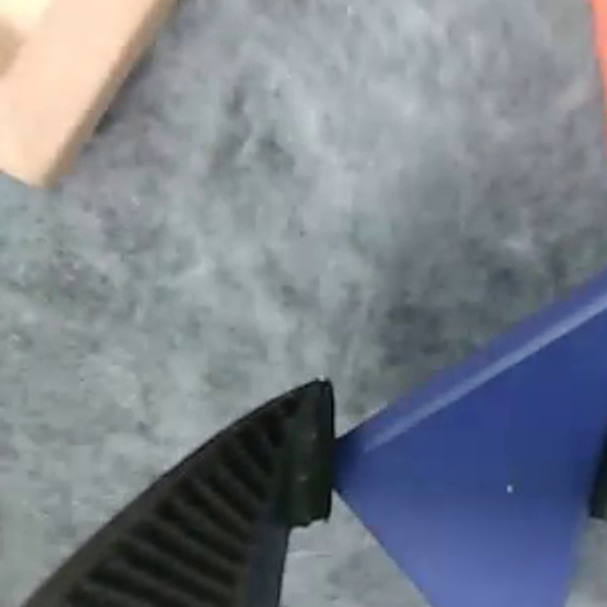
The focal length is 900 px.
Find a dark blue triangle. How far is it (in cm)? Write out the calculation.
Pixel: (502, 482)
Opposite edges: (366, 421), (596, 486)
Span in the image = sqrt((596 - 366)^2 + (486 - 421)^2) = 239 px
Physical span ≈ 3.1 cm
Distance from the camera = focal length * physical span / span in the image = 900 * 3.1 / 239 = 11.7 cm
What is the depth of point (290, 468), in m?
0.106
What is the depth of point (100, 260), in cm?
12.3
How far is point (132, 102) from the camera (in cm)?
11.5
